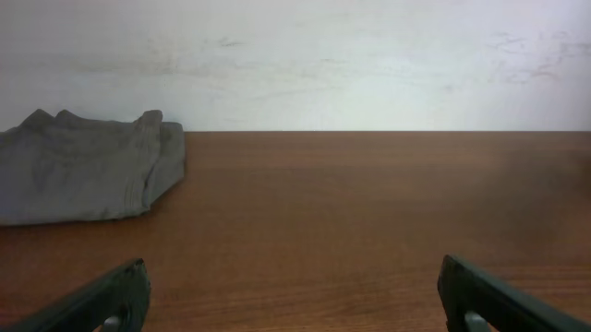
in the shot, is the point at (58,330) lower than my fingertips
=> Yes.
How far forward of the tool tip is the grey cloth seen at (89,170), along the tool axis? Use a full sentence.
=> Counting only the direction the gripper points, the grey cloth seen at (89,170) is ahead of the jaw tips by 30.0 centimeters.
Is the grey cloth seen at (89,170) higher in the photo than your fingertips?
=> Yes.
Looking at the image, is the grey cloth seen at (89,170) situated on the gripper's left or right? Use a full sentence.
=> To reach the grey cloth seen at (89,170), the hand has to go left.
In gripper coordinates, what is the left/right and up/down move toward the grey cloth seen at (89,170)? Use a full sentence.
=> To center the grey cloth seen at (89,170) on the tool axis, the gripper moves 29.0 centimeters to the left and 11.5 centimeters down.
